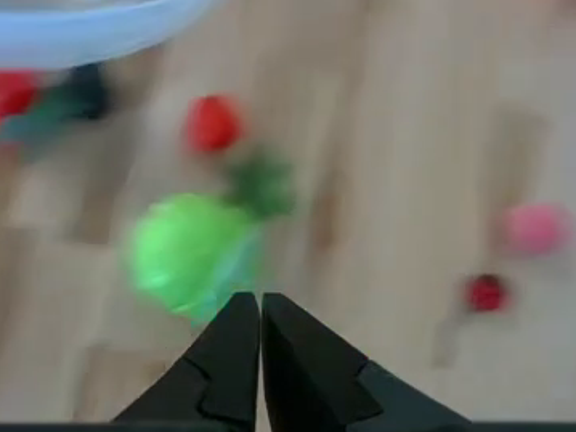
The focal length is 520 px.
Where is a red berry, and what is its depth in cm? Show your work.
Location: (214, 122)
Endpoints: (206, 96), (217, 151)
Span in pixels = √((217 - 206)² + (151 - 96)²) = 56 px
True span ≈ 2.5 cm
Depth = focal length × true span / span in pixels = 520 × 2.5 / 56 = 23.2 cm
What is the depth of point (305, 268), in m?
0.247
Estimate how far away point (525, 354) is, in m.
0.274
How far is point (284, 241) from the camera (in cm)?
24.6
